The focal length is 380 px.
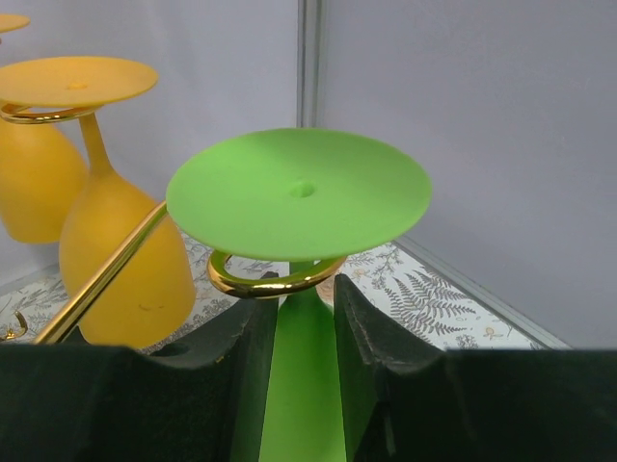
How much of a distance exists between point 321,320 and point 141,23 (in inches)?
16.80

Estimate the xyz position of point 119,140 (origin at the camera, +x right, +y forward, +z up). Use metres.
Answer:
(-0.238, 0.460, 0.119)

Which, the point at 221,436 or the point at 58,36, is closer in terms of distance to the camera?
the point at 221,436

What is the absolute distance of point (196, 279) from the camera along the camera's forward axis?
458 mm

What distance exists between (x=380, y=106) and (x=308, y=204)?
0.472m

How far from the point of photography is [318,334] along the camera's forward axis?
134 mm

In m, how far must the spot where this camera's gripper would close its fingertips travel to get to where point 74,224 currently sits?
0.148

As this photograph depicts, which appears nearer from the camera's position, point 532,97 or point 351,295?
point 351,295

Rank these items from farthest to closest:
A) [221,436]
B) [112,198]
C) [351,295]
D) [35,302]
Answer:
[35,302]
[112,198]
[351,295]
[221,436]

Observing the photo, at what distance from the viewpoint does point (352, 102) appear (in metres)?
0.565

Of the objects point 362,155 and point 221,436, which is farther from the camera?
point 362,155

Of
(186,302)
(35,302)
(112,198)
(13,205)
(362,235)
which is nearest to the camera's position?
(362,235)

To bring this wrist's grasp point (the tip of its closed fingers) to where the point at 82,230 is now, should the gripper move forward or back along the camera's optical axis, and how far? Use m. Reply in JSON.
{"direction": "forward", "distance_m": 0.061}

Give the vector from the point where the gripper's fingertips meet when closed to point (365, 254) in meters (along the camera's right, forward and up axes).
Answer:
(0.077, 0.351, -0.006)

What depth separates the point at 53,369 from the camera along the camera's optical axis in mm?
34

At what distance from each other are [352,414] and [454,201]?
0.461 meters

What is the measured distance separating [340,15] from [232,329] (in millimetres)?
535

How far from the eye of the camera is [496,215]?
45.9cm

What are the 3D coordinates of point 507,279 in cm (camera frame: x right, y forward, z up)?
(25.3, 47.9, -5.6)

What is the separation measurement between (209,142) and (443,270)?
1.234 ft

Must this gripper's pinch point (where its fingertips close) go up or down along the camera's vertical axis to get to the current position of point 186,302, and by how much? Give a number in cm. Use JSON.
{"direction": "down", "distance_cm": 3.1}

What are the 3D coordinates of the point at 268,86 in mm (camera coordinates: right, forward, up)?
(-65, 568, 229)

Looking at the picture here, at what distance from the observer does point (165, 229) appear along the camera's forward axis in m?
0.238

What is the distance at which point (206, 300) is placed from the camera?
435 millimetres

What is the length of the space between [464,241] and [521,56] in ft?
0.767

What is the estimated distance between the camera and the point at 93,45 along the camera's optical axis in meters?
0.391

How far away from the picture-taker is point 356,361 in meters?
0.075
